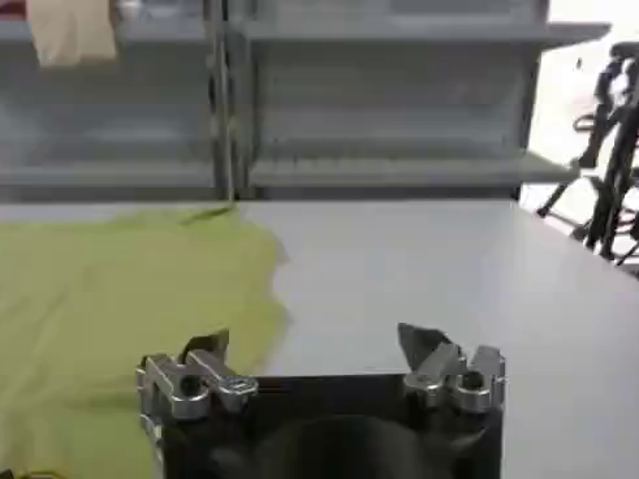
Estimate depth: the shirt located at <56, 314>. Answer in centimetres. 35.0 centimetres
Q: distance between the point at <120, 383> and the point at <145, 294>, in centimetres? 10.3 centimetres
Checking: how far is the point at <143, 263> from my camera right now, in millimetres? 419 millimetres
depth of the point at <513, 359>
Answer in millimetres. 323 millimetres
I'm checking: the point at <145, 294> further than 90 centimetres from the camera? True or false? false
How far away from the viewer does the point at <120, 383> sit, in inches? 11.3 inches
